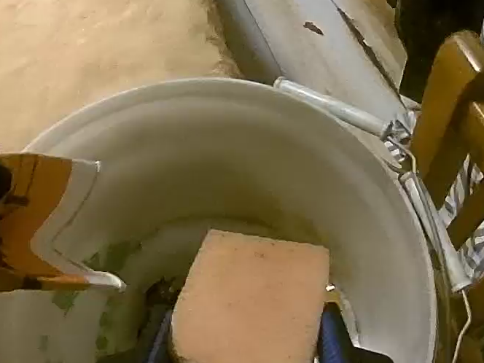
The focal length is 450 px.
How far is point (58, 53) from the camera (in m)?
0.325
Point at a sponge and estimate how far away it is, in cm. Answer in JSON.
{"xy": [245, 329], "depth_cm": 11.4}
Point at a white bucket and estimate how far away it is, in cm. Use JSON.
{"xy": [192, 157], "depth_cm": 28.4}
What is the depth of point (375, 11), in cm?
100.0
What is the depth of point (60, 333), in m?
0.274
